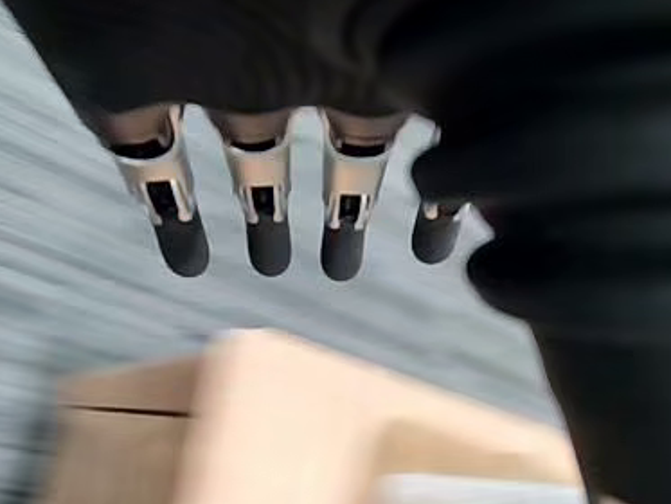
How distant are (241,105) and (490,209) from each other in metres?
0.043

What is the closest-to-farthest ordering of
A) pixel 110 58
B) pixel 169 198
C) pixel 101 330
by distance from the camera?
1. pixel 110 58
2. pixel 169 198
3. pixel 101 330

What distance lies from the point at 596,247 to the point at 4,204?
2.518 feet

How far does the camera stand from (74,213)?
72.5 centimetres

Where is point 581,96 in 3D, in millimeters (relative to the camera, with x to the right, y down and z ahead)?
(26, -16, 63)

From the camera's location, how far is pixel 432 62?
70 mm

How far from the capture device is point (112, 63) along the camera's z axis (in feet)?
0.278

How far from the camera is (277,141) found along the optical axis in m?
0.150

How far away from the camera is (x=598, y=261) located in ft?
0.220

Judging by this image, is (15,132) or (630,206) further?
(15,132)

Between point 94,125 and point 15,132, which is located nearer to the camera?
point 94,125

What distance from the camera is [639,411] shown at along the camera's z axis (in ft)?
0.229

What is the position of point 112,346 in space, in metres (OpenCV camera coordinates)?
(-0.300, 0.127, 0.703)

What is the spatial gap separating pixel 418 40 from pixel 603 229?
0.031 m

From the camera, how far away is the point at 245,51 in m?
0.080

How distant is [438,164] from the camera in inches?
3.01

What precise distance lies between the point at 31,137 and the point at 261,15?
76.8 cm

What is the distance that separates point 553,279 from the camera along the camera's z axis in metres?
0.070

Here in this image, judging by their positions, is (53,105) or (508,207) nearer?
(508,207)

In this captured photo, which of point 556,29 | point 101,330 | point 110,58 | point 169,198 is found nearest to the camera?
point 556,29

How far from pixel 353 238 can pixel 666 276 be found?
0.403 feet

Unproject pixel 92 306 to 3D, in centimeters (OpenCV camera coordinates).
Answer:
(-32.4, 7.3, 70.4)

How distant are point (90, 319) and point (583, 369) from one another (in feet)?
2.370
